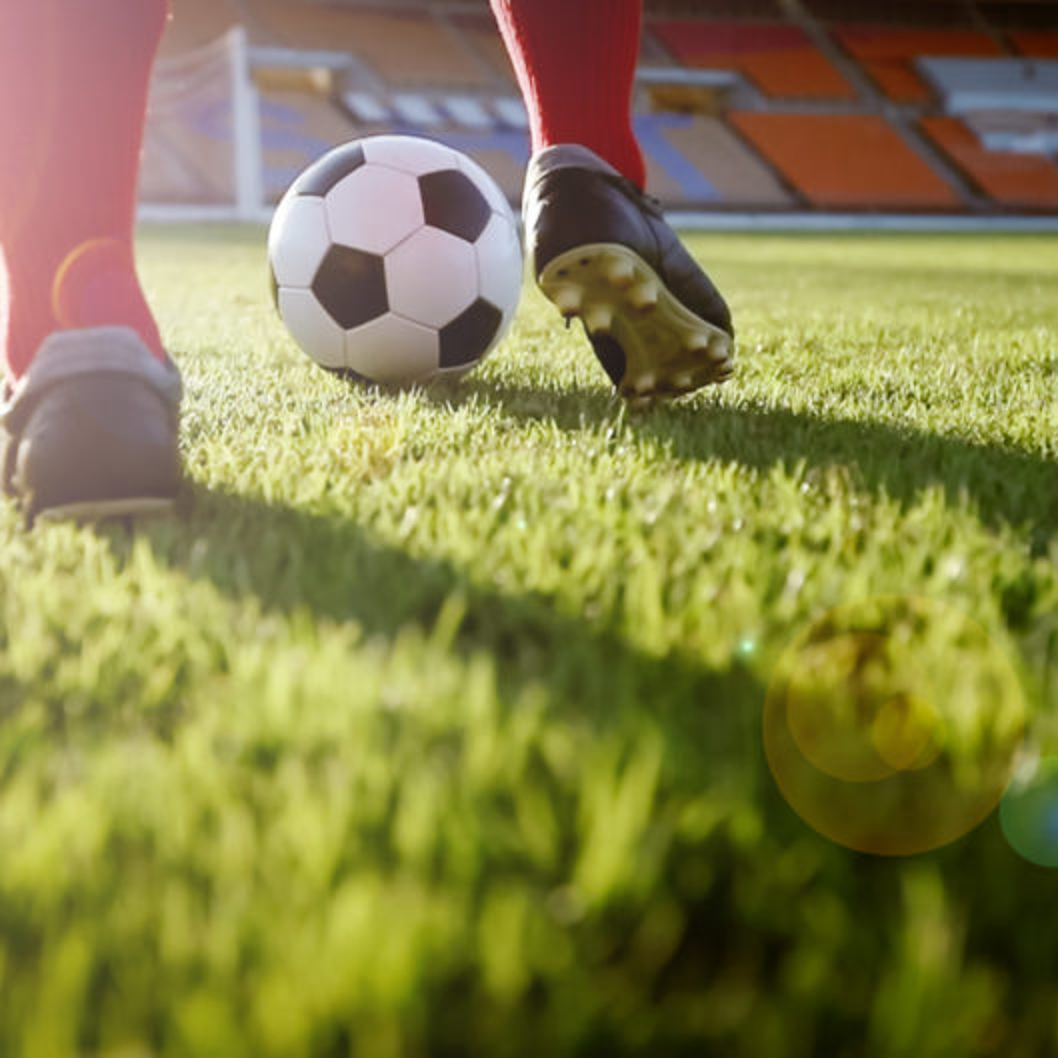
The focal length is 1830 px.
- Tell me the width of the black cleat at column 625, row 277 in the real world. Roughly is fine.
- 0.1 m
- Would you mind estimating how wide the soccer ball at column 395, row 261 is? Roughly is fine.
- 0.2 m
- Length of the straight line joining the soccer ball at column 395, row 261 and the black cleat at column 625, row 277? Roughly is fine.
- 0.4 m
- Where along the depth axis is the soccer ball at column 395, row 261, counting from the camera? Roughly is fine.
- 1.6 m
